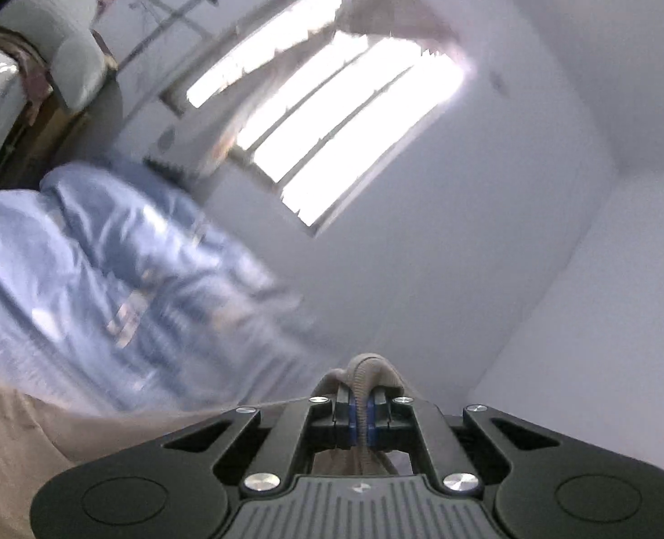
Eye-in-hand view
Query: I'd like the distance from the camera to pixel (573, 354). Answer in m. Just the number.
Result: 1.23
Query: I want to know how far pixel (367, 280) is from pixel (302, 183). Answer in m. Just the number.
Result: 0.51
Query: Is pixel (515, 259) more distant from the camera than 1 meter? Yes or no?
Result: Yes.
